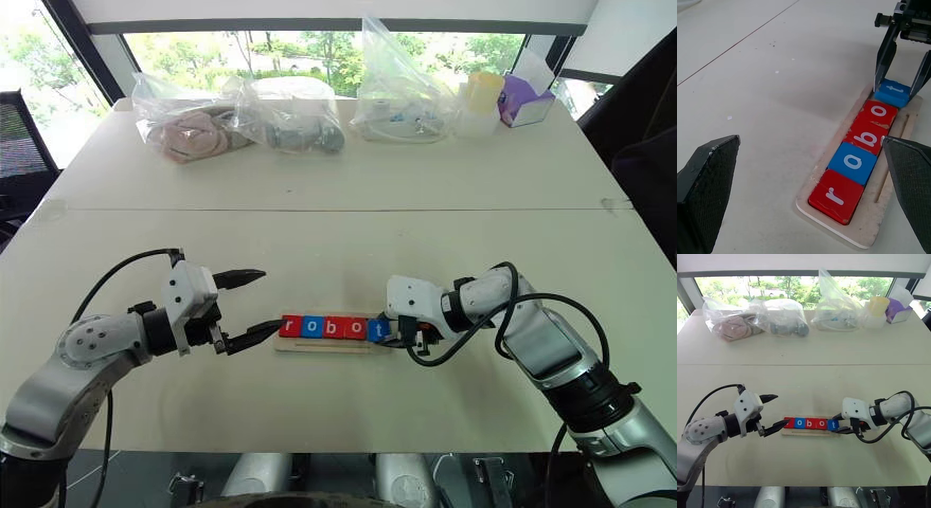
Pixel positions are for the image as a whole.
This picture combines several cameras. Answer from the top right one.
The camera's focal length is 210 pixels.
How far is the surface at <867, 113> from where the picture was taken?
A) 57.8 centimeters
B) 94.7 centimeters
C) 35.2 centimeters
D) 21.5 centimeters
D)
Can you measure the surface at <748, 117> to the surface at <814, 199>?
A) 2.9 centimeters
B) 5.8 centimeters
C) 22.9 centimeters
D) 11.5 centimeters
D)
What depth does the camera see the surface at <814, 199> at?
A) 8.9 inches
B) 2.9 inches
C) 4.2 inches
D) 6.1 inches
D)
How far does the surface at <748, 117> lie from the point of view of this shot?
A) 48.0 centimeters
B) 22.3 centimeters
B)
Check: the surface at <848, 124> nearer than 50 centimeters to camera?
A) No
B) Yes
B)
